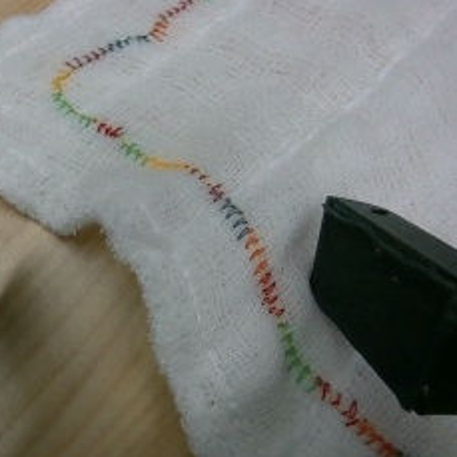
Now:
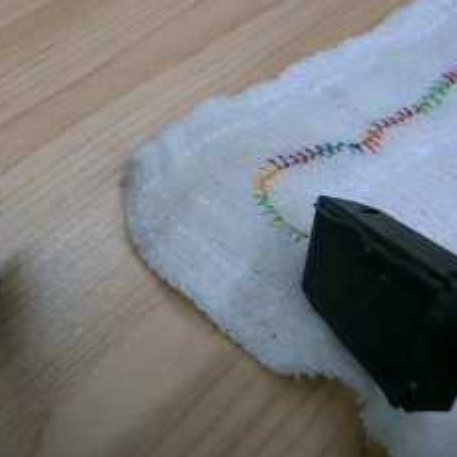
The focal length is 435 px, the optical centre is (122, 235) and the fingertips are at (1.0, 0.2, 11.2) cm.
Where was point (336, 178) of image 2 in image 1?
[123, 68]
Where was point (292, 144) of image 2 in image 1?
[86, 46]
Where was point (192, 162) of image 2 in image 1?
out of view
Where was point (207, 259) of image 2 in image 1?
[3, 152]
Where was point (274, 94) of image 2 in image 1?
[72, 6]
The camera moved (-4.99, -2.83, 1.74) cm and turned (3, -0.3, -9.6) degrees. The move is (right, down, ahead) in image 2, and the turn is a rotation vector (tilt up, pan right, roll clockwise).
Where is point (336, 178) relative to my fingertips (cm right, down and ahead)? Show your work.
In image 1: (123, 68)
Lens distortion: small
With the camera's turn undone = (123, 68) rotated by (-3, 0.3, 9.6) degrees = (151, 96)
Parallax in x = 151 − 336 = -185 px
Pixels from centre = 151 − 122 = 29 px
Depth = (focal length × move right − pixels from centre × move ahead) / parallax = (435 × (-4.99) − 29 × 1.74) / (-185) = (-2170.65 − 50.46) / (-185) = -2221.11 / (-185) = 12.0 cm
Right of the camera = (x − centre x) × depth / focal length = (336 − 122) × 12.0 / 435 = 5.9 cm
Down from the camera = (y − centre y) × depth / focal length = (178 − 235) × 12.0 / 435 = -1.6 cm
From the fingertips = (right, down, depth) − fingertips = (5.9, -1.6, 12.0) − (1.0, 0.2, 11.2) = (4.9, -1.8, 0.8) cm
Would the fingertips close on that exact spot? maybe
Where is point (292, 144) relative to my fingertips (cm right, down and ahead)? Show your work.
In image 1: (86, 46)
Lens distortion: small
With the camera's turn undone = (86, 46) rotated by (-3, 0.3, 9.6) degrees = (118, 69)
Parallax in x = 118 − 292 = -174 px
Pixels from centre = 118 − 122 = -4 px
Depth = (focal length × move right − pixels from centre × move ahead) / parallax = (435 × (-4.99) − (-4) × 1.74) / (-174) = (-2170.65 − (-6.96)) / (-174) = -2163.69 / (-174) = 12.4 cm
Right of the camera = (x − centre x) × depth / focal length = (292 − 122) × 12.4 / 435 = 4.8 cm
Down from the camera = (y − centre y) × depth / focal length = (144 − 235) × 12.4 / 435 = -2.6 cm
From the fingertips = (right, down, depth) − fingertips = (4.8, -2.6, 12.4) − (1.0, 0.2, 11.2) = (3.8, -2.8, 1.2) cm
Would the fingertips close on that exact spot? no
